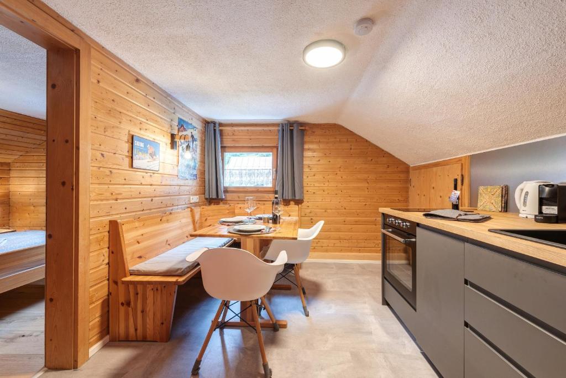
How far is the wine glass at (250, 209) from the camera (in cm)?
238.1
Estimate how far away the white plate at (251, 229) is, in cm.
183.9
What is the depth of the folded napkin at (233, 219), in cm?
235.2
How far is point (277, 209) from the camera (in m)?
2.312
